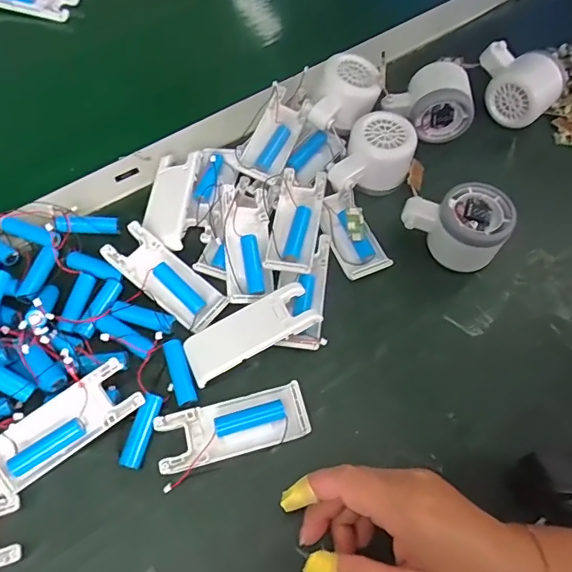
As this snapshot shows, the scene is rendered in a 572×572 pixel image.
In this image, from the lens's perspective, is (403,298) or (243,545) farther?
(403,298)

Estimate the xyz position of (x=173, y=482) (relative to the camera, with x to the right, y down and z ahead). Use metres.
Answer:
(-0.077, 0.134, 0.322)

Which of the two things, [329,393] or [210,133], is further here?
[210,133]

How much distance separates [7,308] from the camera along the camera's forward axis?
37.0cm

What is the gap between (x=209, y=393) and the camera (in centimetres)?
35.1

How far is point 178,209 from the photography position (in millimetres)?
408

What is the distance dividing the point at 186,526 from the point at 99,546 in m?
0.057

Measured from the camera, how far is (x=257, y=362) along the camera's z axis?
0.364 metres

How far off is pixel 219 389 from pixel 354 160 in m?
0.223

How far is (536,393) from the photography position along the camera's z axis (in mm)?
357

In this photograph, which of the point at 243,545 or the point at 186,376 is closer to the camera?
the point at 243,545

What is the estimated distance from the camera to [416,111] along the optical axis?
0.447m

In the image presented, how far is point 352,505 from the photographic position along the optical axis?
270 mm

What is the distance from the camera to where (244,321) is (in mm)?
365

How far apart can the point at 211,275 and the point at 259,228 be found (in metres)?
0.059

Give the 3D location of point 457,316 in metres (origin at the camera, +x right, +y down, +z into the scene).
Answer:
(0.141, 0.025, 0.386)

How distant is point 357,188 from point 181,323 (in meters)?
0.201

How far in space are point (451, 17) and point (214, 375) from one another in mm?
533

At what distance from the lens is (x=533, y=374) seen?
366 mm

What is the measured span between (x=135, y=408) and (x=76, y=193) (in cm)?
21.4

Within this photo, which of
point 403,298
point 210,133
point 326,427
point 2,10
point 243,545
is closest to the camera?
point 243,545

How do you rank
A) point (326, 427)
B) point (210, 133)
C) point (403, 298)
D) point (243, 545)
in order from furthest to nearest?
1. point (210, 133)
2. point (403, 298)
3. point (326, 427)
4. point (243, 545)

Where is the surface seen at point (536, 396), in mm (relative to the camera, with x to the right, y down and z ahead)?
(190, 84, 355)
